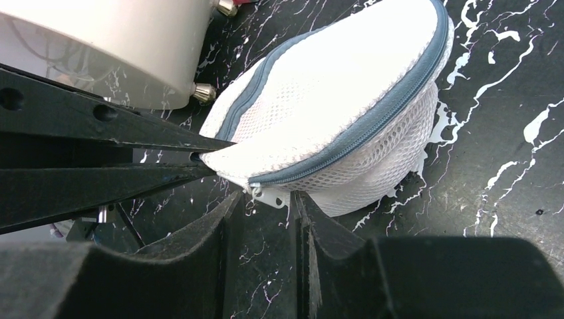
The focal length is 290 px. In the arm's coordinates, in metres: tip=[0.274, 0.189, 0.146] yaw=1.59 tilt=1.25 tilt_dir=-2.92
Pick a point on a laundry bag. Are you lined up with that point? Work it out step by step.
Laundry bag: pixel (324, 113)
Where the gripper would land if lowered vertically: (266, 195)
Gap right in the image: about 0.039 m
Gap up in the image: about 0.031 m
Image right, in the arm's axes = (cos(yaw), sin(yaw)) = (cos(1.59), sin(1.59)) = (-0.019, 1.000)
Image up, in the arm's axes = (-sin(yaw), cos(yaw)) = (-1.000, -0.019)
Move = gap right * image right + gap up * image up = 0.039 * (-0.019, 1.000) + 0.031 * (-1.000, -0.019) = (-0.032, 0.038) m
Goal = tip + move = (0.274, 0.189) + (-0.032, 0.038) = (0.242, 0.227) m
Length of the move = sqrt((-0.032)^2 + 0.038^2) = 0.050 m
Lined up (within 0.02 m)? 0.050 >= 0.02, so no
